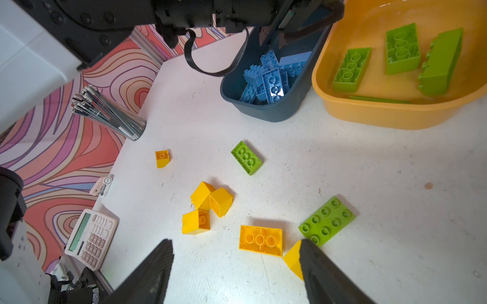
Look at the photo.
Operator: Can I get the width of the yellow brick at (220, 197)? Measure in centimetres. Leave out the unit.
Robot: 4.1
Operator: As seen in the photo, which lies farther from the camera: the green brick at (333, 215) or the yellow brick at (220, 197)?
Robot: yellow brick
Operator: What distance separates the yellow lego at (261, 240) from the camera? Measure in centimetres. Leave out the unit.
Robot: 24.0
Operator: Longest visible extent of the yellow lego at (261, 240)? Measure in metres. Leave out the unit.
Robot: 0.062
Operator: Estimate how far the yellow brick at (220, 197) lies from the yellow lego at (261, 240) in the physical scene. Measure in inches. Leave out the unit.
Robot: 3.7
